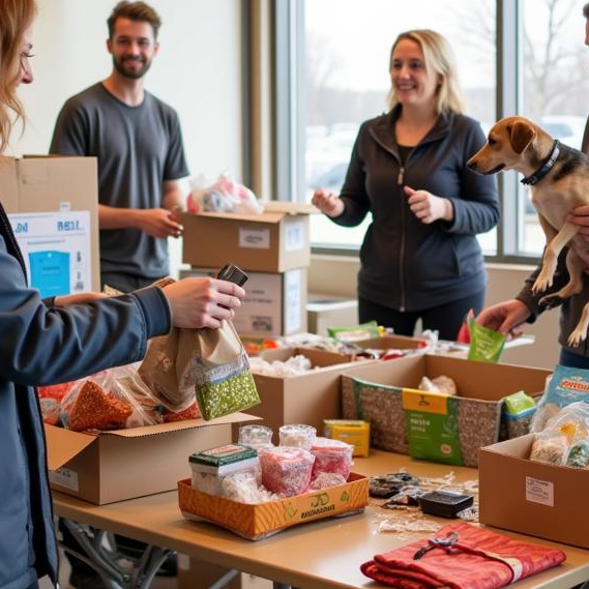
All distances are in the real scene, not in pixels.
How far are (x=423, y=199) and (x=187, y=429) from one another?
145 centimetres

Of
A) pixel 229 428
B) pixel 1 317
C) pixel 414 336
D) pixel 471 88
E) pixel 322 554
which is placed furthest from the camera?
pixel 471 88

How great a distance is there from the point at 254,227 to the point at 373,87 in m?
2.19

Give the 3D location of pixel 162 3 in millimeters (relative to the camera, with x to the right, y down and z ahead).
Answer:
(-623, -1369, 5714)

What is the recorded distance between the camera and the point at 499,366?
9.03ft

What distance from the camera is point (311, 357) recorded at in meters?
3.01

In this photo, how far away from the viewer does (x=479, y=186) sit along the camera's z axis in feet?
12.5

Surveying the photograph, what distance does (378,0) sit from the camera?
5814 mm

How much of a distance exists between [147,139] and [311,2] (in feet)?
6.91

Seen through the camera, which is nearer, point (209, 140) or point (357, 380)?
point (357, 380)

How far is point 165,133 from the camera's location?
4426 millimetres

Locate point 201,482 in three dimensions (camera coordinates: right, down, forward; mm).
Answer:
(-159, 323, 2093)

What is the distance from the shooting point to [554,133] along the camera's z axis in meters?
5.20

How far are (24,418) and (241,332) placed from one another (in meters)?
2.15

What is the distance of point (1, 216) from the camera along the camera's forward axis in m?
1.78

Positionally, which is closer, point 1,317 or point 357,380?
point 1,317

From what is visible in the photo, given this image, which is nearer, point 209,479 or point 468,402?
point 209,479

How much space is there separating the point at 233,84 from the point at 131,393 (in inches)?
158

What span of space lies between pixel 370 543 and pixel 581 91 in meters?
3.49

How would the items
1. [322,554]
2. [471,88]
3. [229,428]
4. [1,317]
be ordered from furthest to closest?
1. [471,88]
2. [229,428]
3. [322,554]
4. [1,317]

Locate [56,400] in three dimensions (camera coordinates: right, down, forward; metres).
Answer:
(-0.47, 0.21, 2.41)

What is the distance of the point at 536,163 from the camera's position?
8.59 ft

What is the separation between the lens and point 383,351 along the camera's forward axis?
3.08 m
